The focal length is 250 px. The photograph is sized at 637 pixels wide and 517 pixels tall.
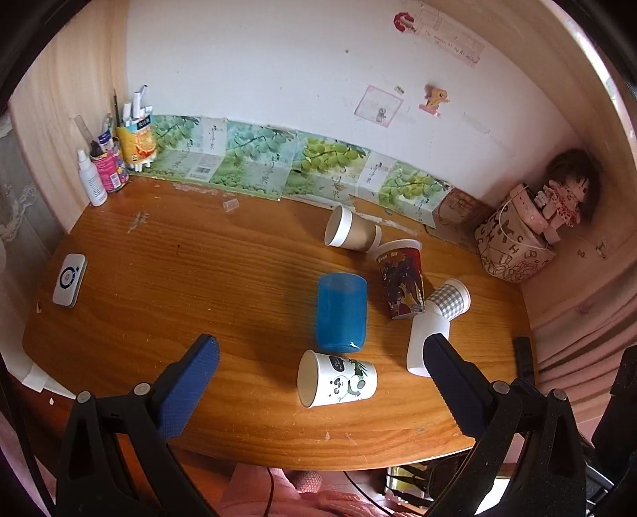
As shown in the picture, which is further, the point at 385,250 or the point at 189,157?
the point at 189,157

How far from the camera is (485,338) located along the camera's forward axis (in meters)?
0.420

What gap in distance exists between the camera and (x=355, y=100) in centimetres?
36.9

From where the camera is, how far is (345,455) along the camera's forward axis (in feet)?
0.846

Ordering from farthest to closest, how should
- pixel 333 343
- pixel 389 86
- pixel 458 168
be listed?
pixel 458 168 → pixel 389 86 → pixel 333 343

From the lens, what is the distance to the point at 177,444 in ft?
0.686

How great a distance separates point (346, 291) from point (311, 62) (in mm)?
386

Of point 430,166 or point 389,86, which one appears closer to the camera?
point 389,86

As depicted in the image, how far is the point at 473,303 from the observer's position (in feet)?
1.511

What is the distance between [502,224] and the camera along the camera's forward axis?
0.474 metres

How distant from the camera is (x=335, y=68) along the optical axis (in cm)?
31.9

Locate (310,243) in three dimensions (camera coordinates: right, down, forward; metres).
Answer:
(-0.015, -0.039, 0.424)

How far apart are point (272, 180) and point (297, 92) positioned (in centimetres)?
19.0

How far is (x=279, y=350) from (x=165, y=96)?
548mm

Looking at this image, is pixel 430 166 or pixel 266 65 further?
pixel 430 166

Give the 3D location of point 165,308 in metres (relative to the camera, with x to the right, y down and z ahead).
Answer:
(-0.221, 0.061, 0.299)

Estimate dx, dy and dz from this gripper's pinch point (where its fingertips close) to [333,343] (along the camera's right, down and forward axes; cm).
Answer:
(1.8, 6.3, 16.7)

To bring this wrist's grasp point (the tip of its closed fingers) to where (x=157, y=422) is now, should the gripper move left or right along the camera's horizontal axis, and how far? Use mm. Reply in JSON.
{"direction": "left", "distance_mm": 53}

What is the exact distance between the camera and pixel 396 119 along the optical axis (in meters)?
0.391

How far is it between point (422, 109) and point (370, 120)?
103 mm

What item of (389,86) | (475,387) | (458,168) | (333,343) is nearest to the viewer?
(475,387)

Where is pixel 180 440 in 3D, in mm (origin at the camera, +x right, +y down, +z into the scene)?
(-176, 222, 214)

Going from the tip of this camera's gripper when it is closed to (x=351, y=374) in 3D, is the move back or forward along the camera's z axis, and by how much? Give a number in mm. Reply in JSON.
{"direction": "forward", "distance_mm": 136}

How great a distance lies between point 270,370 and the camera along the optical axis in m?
0.300

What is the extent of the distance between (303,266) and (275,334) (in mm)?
123

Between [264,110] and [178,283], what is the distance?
352 mm

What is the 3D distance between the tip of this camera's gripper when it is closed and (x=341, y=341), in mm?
181
